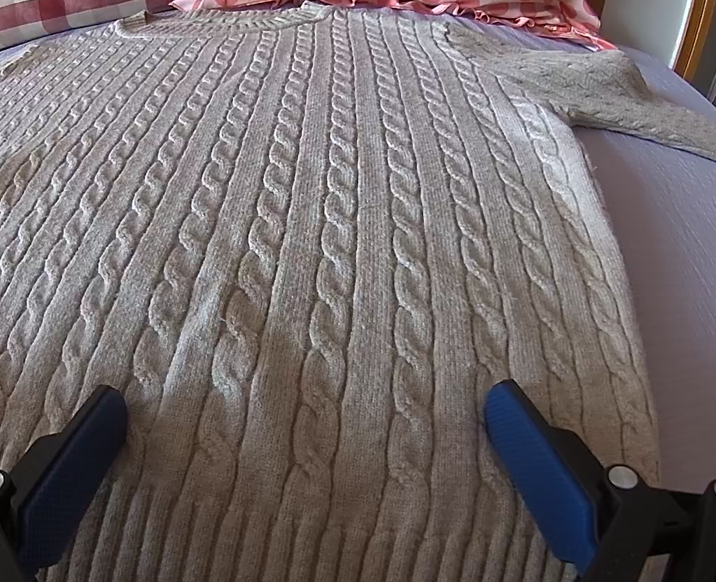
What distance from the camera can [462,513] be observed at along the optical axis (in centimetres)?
9.5

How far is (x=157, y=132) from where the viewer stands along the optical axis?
0.184 metres

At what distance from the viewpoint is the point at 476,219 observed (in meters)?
0.162

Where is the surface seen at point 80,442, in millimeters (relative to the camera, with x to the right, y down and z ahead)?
(-58, 34, 75)

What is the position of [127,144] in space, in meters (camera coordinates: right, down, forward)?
(-0.108, -0.069, 0.175)

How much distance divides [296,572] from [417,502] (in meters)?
0.033

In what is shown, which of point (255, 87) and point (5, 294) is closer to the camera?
point (5, 294)

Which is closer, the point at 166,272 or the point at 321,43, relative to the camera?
the point at 166,272

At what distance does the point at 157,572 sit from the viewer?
0.078 meters

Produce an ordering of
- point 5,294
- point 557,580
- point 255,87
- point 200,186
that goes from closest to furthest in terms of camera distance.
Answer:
1. point 557,580
2. point 5,294
3. point 200,186
4. point 255,87

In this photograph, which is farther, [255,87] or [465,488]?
[255,87]

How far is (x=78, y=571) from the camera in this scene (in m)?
0.073

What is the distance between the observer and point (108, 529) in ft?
0.268

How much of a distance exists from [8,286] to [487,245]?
0.580 feet

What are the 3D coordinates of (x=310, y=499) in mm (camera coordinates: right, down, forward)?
(-10, 50, 95)

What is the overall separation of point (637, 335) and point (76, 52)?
1.390ft

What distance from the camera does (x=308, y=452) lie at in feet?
0.335

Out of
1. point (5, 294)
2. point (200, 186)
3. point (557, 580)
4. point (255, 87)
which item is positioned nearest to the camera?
point (557, 580)

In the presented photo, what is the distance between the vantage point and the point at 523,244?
15.7 cm

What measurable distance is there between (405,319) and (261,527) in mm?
72

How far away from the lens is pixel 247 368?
0.114 metres

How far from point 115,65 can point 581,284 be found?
0.315 m

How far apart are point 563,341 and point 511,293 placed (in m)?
0.024
